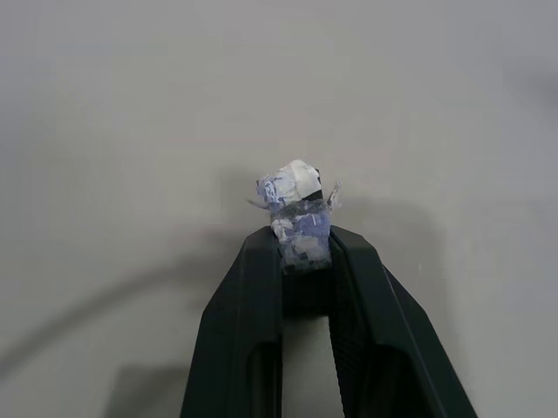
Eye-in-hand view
The spot at column 61, row 313 is how far from the camera?
=> 89 mm
Is the spot at column 354, row 238 less than 50 mm from the camera? Write 1 for yes and 0 for no.
=> 0
So which is further, the spot at column 428, row 225 or the spot at column 304, row 263?
=> the spot at column 428, row 225
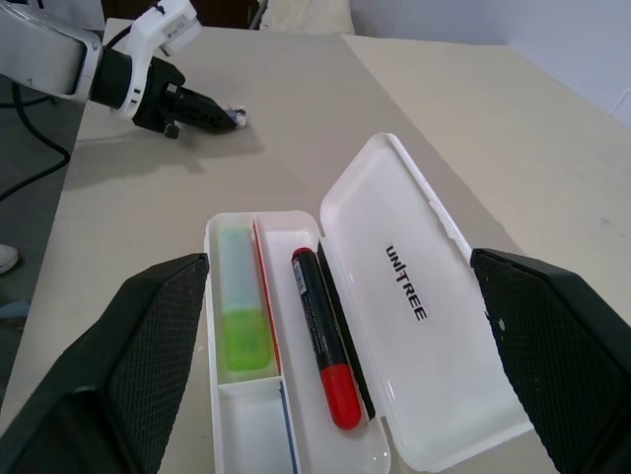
The spot at column 581, row 318 is how far from the camera?
=> 63 mm
Is the spot at column 52, row 30 less than 170 mm from the camera? Write 1 for yes and 0 for no.
=> 0
So which is further, the spot at column 225, row 142 or the spot at column 222, row 293?
=> the spot at column 225, row 142
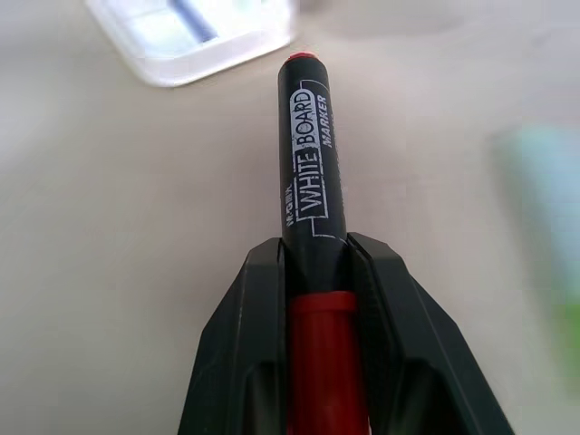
The spot at column 468, row 351 is how far from the camera?
=> 59 mm
Is the spot at column 322, row 342 less than 33 mm from the camera? Write 1 for yes and 0 for no.
=> 0
So which is further, the spot at column 181, row 15 or the spot at column 325, row 279?
=> the spot at column 181, row 15
